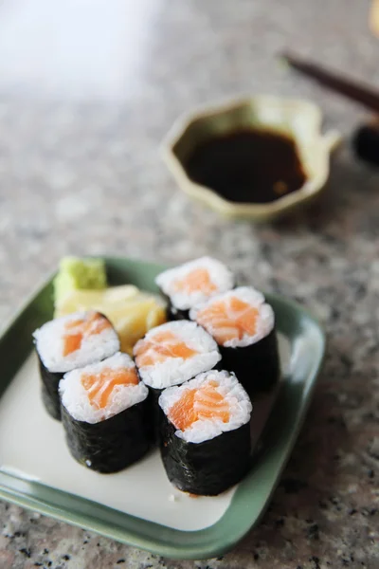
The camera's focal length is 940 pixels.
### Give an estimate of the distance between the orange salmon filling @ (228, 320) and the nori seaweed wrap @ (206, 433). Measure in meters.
0.046

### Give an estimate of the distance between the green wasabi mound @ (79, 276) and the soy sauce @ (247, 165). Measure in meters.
0.116

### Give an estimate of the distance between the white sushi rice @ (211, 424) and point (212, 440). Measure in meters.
0.005

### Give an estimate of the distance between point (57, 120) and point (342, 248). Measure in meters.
0.177

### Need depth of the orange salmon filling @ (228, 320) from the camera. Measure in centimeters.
31.2

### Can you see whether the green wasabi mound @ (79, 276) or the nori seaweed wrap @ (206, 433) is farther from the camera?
green wasabi mound

